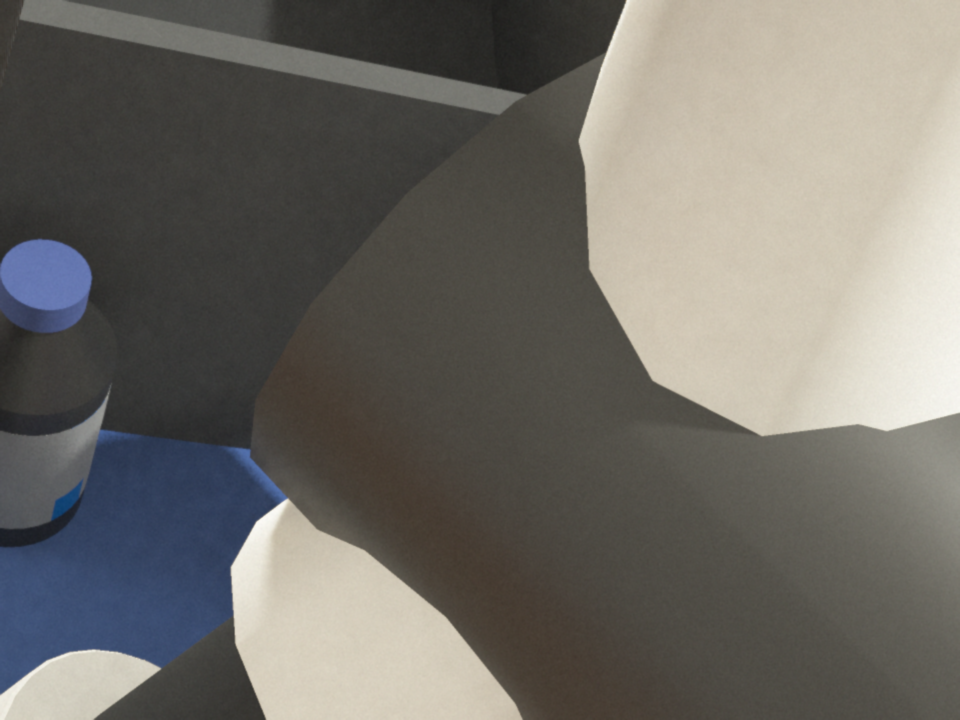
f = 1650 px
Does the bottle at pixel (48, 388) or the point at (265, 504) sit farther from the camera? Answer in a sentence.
As for the bottle at pixel (48, 388) and the point at (265, 504), the farther away is the point at (265, 504).

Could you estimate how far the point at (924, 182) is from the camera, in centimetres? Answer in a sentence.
The distance from the camera to the point at (924, 182) is 21.7 centimeters.

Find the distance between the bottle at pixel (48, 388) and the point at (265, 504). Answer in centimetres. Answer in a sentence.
distance from the bottle at pixel (48, 388) to the point at (265, 504) is roughly 14.5 centimeters

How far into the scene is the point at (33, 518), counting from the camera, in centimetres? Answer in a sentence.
The camera is separated from the point at (33, 518) by 63.2 centimeters.

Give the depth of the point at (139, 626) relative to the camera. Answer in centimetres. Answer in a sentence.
Measured from the camera, the point at (139, 626) is 64.3 centimeters away.

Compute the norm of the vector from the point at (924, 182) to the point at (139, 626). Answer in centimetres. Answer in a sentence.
A string stretched from the point at (924, 182) to the point at (139, 626) would measure 48.4 centimeters.

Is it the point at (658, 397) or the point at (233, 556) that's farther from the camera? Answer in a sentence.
Between the point at (658, 397) and the point at (233, 556), the one lying at greater depth is the point at (233, 556).

